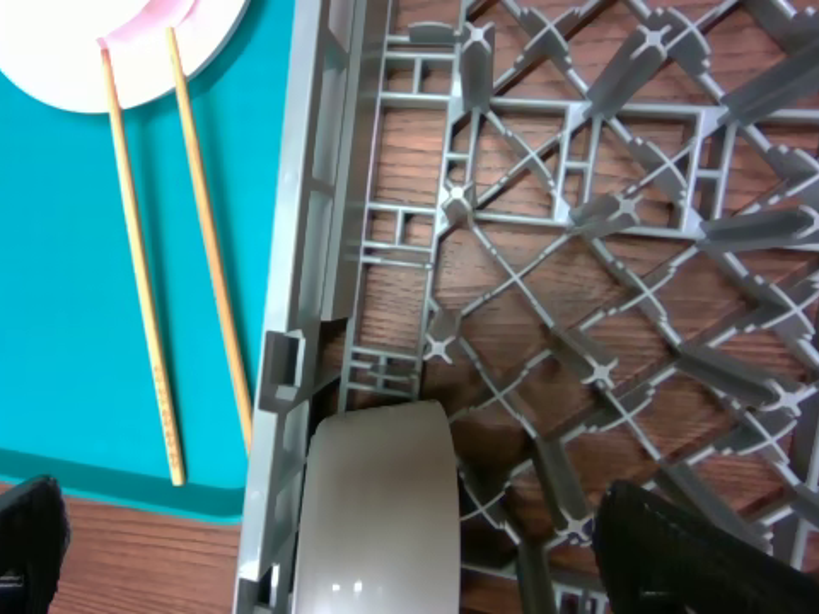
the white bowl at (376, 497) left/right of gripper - Right
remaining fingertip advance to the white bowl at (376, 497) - 0.06 meters
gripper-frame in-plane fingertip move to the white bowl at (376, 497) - 0.01 meters right and 0.05 meters down
